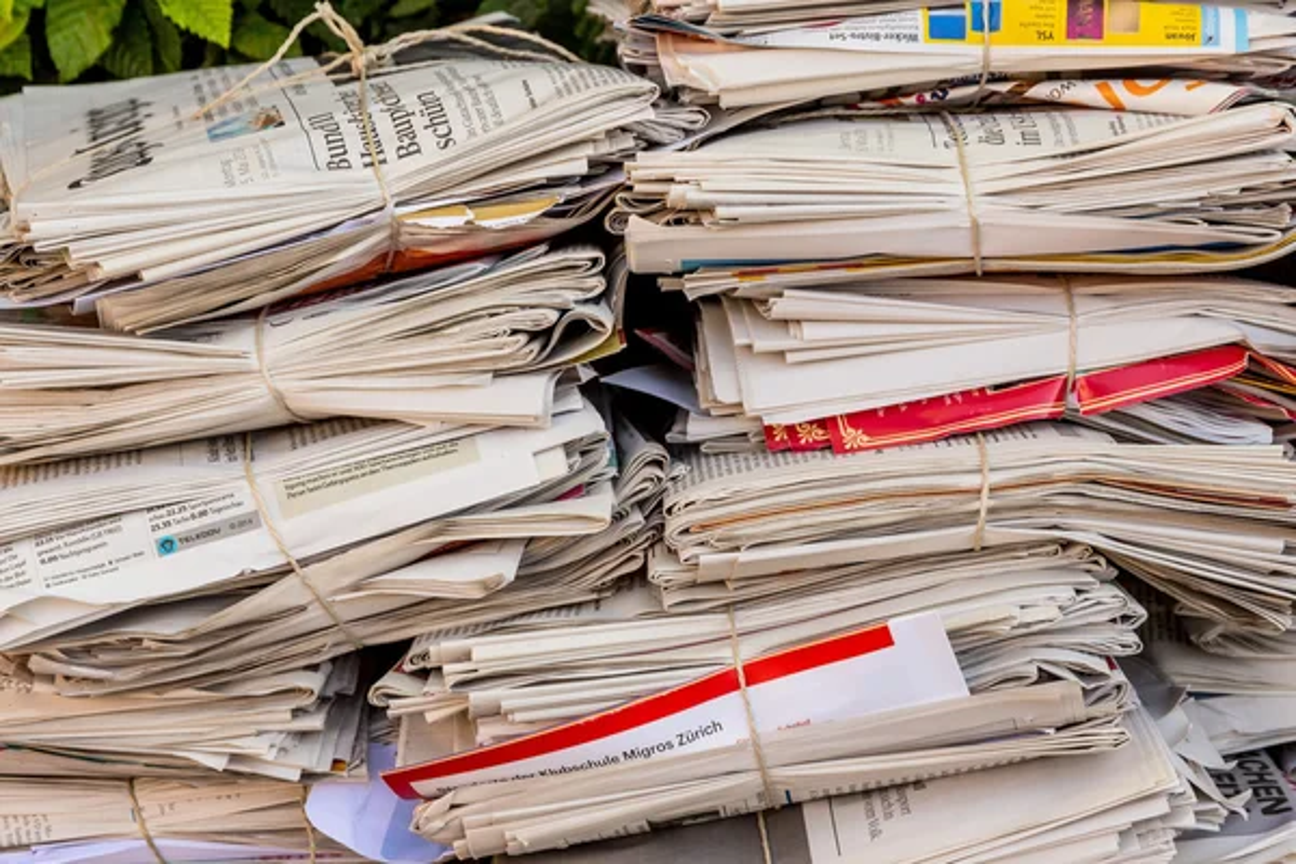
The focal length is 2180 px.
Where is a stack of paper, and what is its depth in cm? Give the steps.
Position in the image: (789, 610)
Edges: (407, 668), (1126, 597)
Size in the image = √((1126 - 407)² + (668 - 597)²) = 722 px
Actual size ≈ 31.2 cm
Distance = focal length × actual size / size in the image = 2180 × 31.2 / 722 = 94.2 cm
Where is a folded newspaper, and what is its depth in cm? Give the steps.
Position in the image: (722, 750)
Edges: (398, 789), (1111, 698)
Size in the image = √((1111 - 398)² + (789 - 698)²) = 719 px
Actual size ≈ 30.8 cm
Distance = focal length × actual size / size in the image = 2180 × 30.8 / 719 = 93.4 cm
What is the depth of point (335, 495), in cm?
91.2
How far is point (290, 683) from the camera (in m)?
0.945
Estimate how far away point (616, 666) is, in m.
0.946
